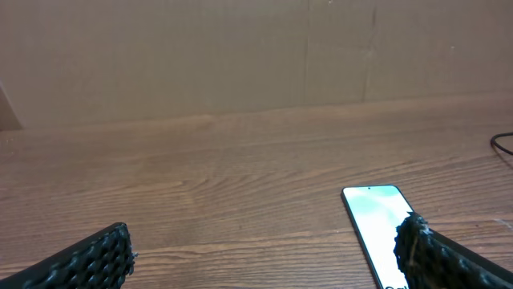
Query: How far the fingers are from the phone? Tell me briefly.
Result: Close to 10.7 in.
